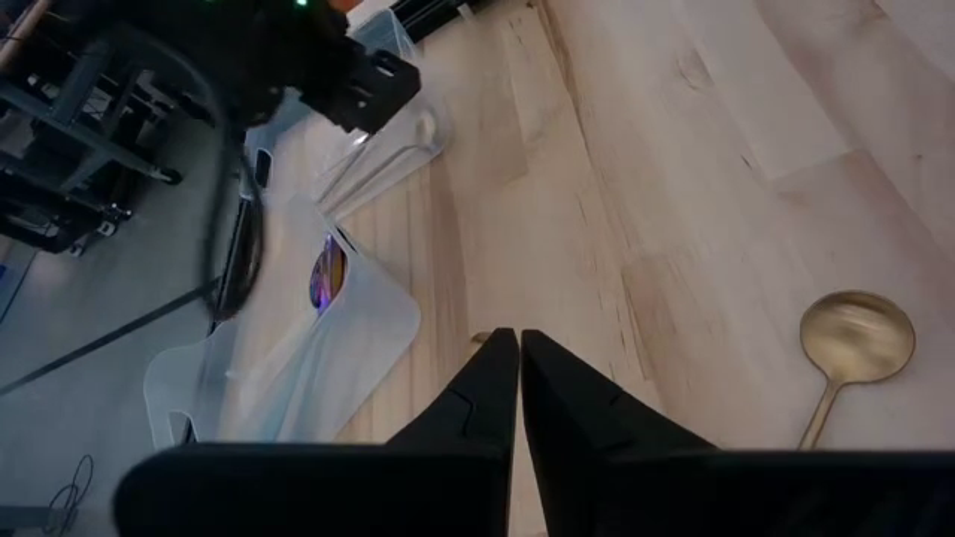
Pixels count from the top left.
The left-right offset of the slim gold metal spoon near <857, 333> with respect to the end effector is 6.0 in right.
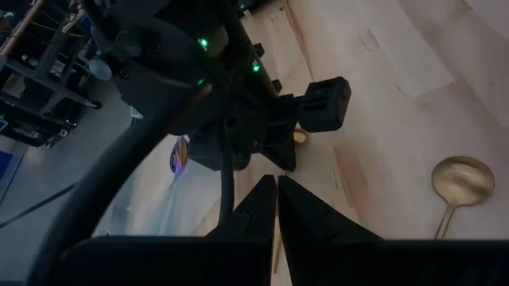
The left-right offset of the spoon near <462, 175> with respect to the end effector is 6.1 in right.
